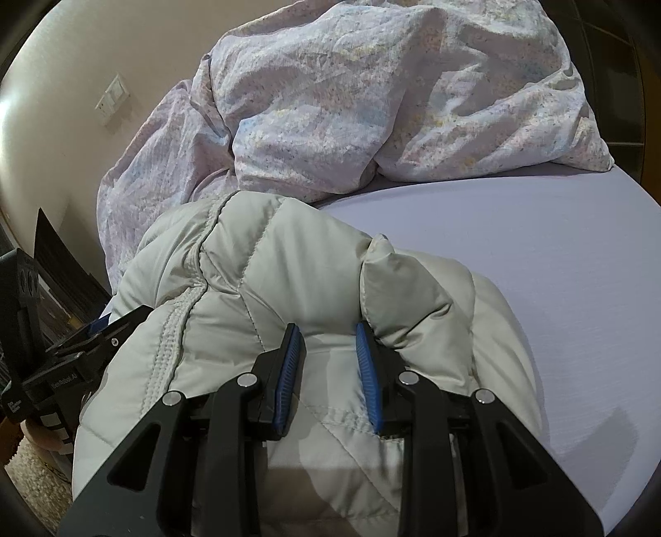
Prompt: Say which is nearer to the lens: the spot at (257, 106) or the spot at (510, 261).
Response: spot at (510, 261)

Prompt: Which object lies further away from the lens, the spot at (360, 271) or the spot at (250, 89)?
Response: spot at (250, 89)

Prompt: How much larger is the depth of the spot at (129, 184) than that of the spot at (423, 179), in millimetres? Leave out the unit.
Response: 116

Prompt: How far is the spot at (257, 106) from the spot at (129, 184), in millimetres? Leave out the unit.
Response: 347

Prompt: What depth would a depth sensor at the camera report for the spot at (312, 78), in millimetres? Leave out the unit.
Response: 250

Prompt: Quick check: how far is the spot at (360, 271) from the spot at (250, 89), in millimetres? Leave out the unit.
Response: 351

